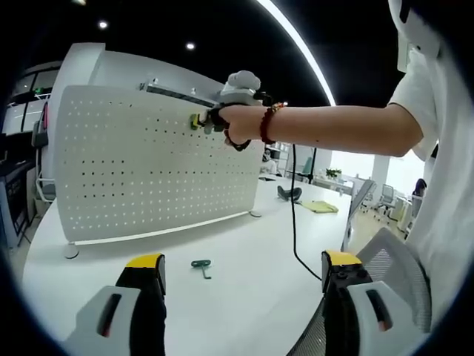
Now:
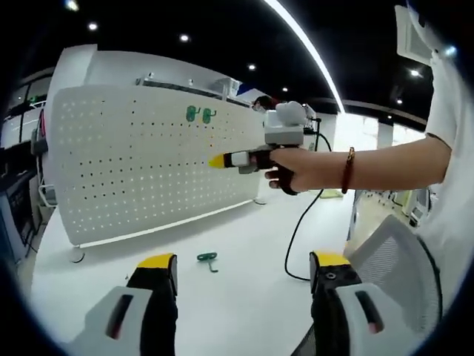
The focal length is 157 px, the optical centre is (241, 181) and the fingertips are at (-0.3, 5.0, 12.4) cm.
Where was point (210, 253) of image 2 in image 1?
[204, 260]
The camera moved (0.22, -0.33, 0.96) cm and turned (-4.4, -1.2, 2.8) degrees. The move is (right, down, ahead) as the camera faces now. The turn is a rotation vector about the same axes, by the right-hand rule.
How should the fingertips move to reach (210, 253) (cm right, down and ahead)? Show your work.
Same point in image 1: (204, 260)
Lens distortion: too large to triangulate
Depth ≈ 30.5 cm
Right of the camera ≈ -6.5 cm
Down from the camera ≈ 15.2 cm
From the fingertips = (right, down, depth) - fingertips = (-6.5, 15.2, 30.5) - (-0.3, 5.0, 12.4) = (-6.2, 10.2, 18.1) cm
Between the fingers? no
